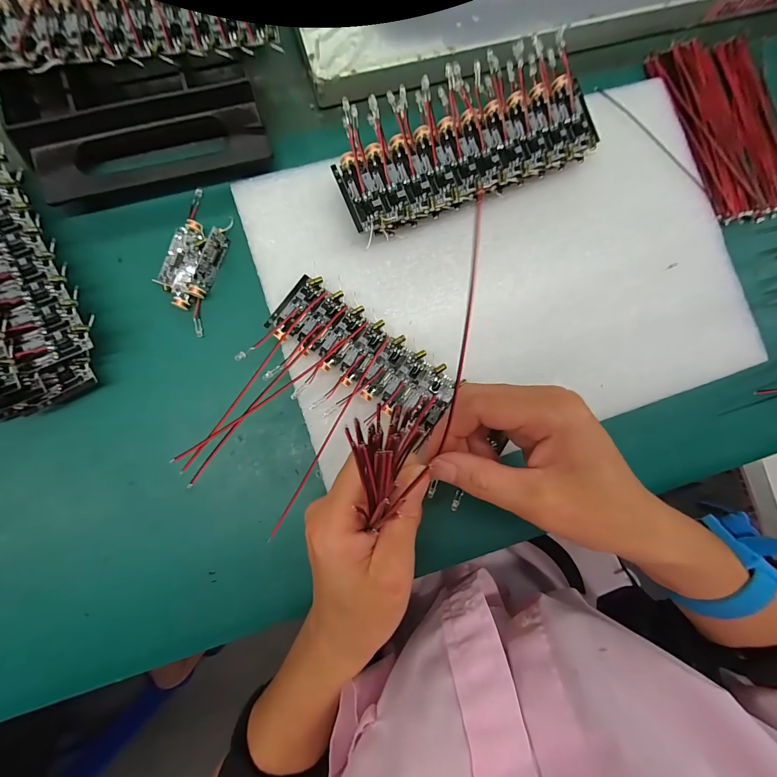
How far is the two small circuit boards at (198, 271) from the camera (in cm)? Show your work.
Endpoints: (198, 188), (201, 336)
Actual size ≈ 9.3 cm
Size in pixels = √((201 - 198)² + (336 - 188)²) = 148 px
Focal length ≈ 350 px
Depth = focal length · actual size / size in pixels = 350 · 9.3 / 148 = 22.0 cm
